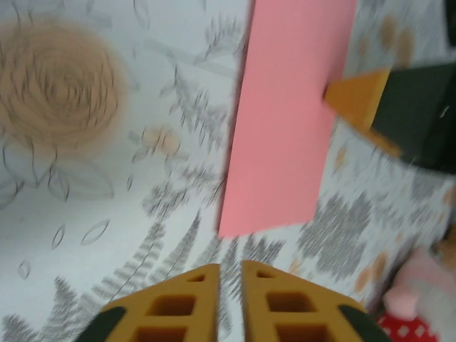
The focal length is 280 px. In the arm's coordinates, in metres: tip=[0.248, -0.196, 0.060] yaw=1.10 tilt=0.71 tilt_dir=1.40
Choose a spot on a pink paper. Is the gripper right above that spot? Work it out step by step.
Pink paper: at (300, 37)
Where the gripper would land: (159, 223)
Error right in the image ~ 0.099 m
Error up in the image ~ 0.093 m
Image right, in the arm's axes = (cos(yaw), sin(yaw)) = (cos(1.10), sin(1.10)) = (0.454, 0.891)
Image up, in the arm's axes = (-sin(yaw), cos(yaw)) = (-0.891, 0.454)
Move = error right * image right + error up * image up = 0.099 * (0.454, 0.891) + 0.093 * (-0.891, 0.454) = (-0.038, 0.130) m
Goal = tip + move = (0.248, -0.196) + (-0.038, 0.130) = (0.210, -0.066) m
Length of the move = sqrt((-0.038)**2 + 0.130**2) = 0.135 m
Lined up (within 0.02 m)? 0.135 >= 0.02, so no
